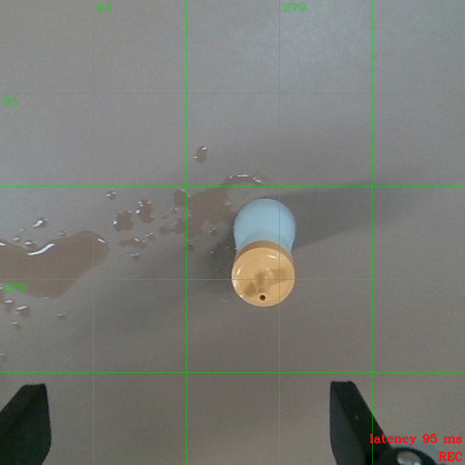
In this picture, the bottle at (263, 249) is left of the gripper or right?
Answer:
Right
